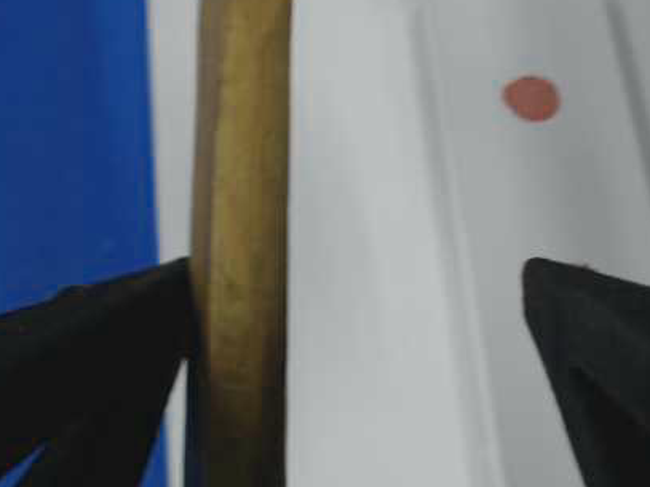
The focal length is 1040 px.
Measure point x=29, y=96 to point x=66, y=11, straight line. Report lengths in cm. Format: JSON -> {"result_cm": 3.2}
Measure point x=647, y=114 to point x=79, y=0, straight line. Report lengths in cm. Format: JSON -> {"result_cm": 18.7}
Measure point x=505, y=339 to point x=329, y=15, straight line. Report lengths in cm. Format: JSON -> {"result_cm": 13.1}
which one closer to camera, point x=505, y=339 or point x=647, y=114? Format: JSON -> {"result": "point x=505, y=339"}
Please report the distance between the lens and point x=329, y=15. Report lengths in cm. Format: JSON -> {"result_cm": 34.8}
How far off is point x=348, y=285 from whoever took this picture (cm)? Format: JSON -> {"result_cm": 31.7}
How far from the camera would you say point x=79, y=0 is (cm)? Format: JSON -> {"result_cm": 33.6}
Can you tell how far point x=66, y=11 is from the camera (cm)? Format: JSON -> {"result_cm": 33.4}
